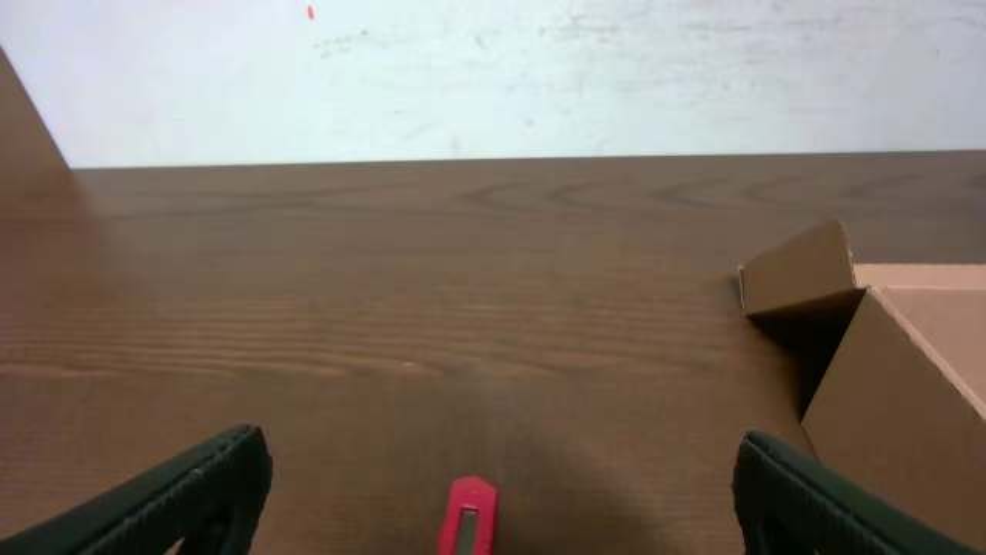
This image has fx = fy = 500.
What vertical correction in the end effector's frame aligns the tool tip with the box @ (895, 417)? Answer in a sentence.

Go 7.6cm down.

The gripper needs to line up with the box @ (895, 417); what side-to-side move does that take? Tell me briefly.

Maybe 17.3cm right.

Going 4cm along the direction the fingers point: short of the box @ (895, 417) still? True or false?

true

